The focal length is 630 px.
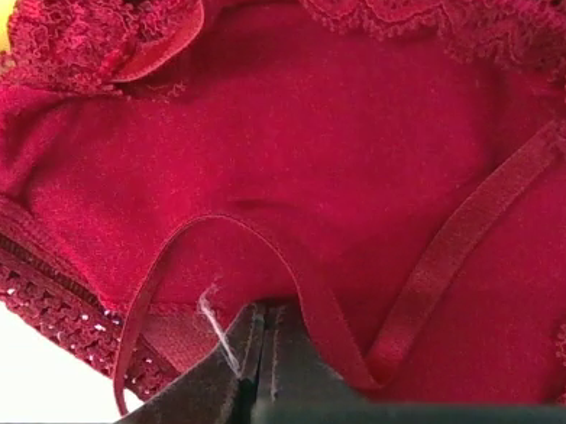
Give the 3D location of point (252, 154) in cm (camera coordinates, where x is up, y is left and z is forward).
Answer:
(1.2, 0.6, 13.1)

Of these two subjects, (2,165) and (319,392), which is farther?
(2,165)

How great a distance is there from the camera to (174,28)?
124 mm

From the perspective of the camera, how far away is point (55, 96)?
0.128 metres

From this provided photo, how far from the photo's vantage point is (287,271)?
0.132 meters

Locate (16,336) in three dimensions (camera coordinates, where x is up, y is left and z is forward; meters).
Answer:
(-0.046, 0.098, 0.231)

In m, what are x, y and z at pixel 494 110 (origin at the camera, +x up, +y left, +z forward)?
(0.020, -0.042, 0.125)

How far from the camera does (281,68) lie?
128 mm

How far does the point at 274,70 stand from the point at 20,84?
5.0 cm

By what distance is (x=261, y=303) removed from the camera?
5.35 inches

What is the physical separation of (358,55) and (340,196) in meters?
0.028

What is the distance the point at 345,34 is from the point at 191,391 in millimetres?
75

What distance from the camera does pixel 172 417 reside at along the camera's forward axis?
7.7cm

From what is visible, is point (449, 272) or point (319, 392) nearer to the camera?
point (319, 392)

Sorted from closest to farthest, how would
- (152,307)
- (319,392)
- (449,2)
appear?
(319,392), (449,2), (152,307)

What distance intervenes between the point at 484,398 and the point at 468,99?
0.062 meters

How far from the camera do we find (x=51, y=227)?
13.6 centimetres

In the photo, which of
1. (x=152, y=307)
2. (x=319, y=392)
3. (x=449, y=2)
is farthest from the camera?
(x=152, y=307)

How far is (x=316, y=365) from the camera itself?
3.85 inches

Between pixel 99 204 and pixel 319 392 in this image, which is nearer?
pixel 319 392

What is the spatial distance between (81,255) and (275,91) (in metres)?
0.054

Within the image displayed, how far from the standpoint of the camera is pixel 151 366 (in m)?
0.140

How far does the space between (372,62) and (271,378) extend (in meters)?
0.066
